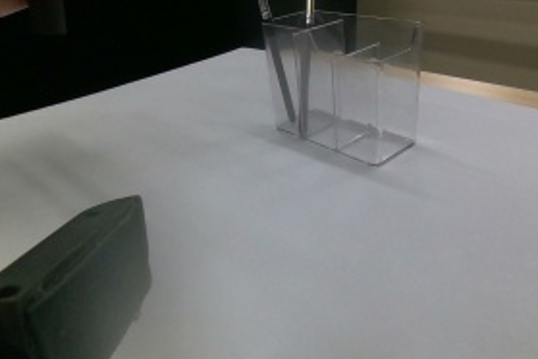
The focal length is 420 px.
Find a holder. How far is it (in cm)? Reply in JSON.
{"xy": [346, 87], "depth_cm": 31.4}
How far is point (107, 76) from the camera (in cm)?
86.7
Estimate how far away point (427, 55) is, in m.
1.60
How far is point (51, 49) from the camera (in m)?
0.78
